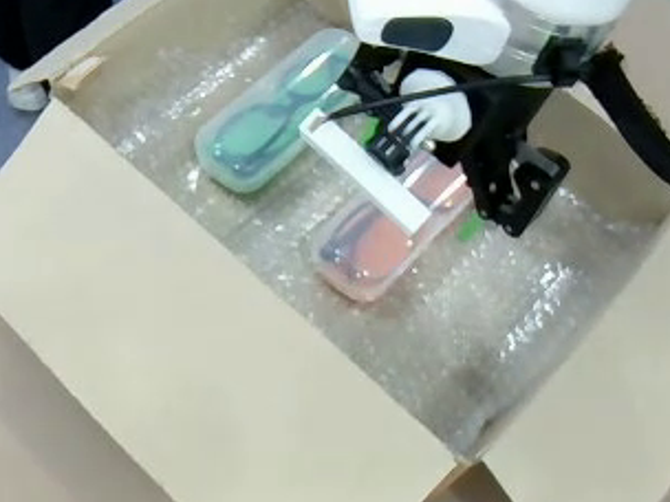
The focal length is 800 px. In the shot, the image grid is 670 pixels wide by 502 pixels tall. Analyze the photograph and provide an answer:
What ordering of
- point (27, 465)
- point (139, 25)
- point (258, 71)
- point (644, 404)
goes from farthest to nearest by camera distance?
point (258, 71)
point (139, 25)
point (27, 465)
point (644, 404)

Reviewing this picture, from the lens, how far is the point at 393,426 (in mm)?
421

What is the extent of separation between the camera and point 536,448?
420 mm

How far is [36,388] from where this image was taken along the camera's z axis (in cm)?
51.8

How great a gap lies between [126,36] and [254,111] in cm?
11.0

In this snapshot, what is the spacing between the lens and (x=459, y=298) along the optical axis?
1.840 feet

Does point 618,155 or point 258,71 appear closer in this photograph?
point 618,155

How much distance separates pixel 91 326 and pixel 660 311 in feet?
1.150

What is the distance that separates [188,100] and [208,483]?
30.3cm

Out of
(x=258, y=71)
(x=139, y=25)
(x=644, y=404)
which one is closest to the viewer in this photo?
(x=644, y=404)

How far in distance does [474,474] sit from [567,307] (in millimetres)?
138

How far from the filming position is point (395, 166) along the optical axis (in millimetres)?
389

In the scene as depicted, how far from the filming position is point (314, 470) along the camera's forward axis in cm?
42.6

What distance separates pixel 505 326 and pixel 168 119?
29.2 centimetres

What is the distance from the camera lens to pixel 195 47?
0.597m

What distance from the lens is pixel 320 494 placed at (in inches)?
16.64

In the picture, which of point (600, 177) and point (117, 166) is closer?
point (117, 166)

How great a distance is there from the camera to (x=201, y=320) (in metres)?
0.454

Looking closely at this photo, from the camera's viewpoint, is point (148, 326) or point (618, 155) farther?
point (618, 155)

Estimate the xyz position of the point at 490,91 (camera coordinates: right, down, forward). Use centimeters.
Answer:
(7.7, -7.9, 38.5)

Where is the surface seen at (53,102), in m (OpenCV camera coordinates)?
(-0.183, -0.101, 0.500)

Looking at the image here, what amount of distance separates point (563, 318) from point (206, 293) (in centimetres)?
25.8

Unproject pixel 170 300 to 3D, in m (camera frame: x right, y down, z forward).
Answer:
(-0.096, 0.029, 0.460)
